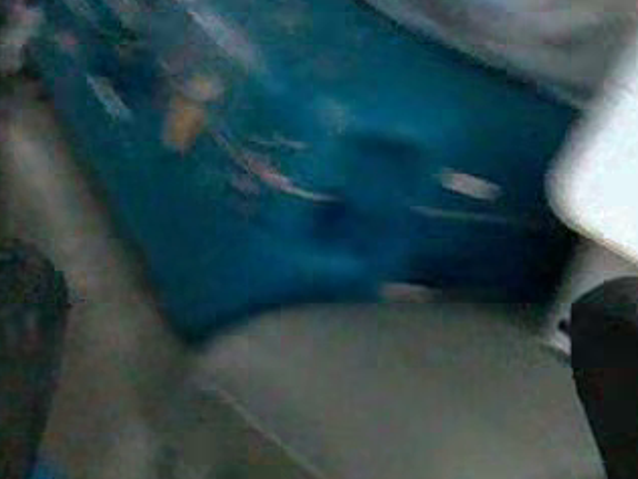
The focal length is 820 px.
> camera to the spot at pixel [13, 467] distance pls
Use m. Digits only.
0.081
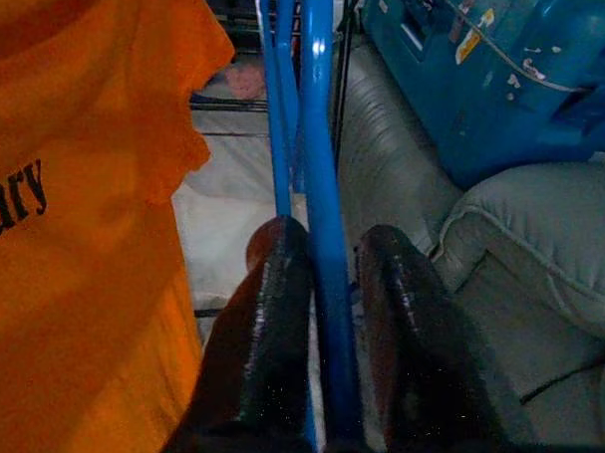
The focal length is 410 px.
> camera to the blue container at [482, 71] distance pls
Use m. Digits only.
0.482
